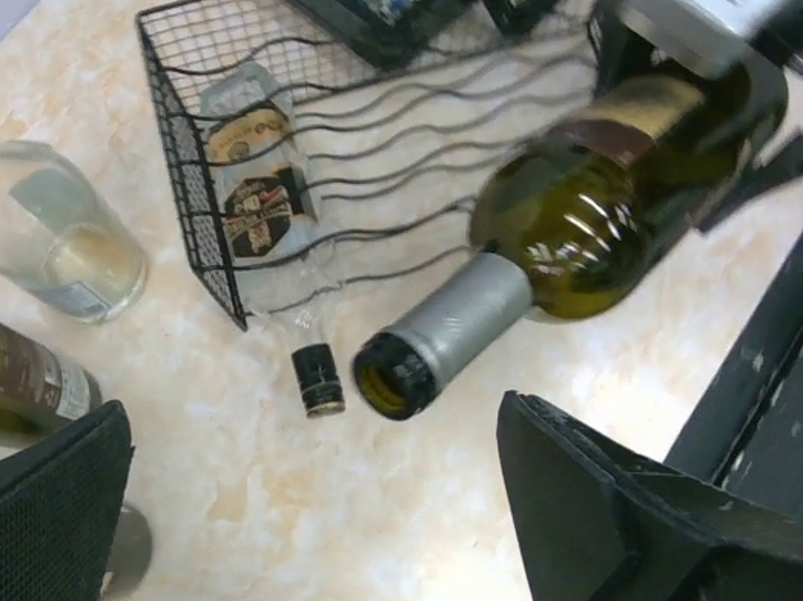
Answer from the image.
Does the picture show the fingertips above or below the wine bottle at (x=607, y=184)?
Below.
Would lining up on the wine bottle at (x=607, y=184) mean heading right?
Yes.
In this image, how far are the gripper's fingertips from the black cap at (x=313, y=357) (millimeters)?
317
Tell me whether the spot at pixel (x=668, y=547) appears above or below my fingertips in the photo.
Below.
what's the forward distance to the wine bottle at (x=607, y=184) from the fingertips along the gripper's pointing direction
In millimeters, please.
117
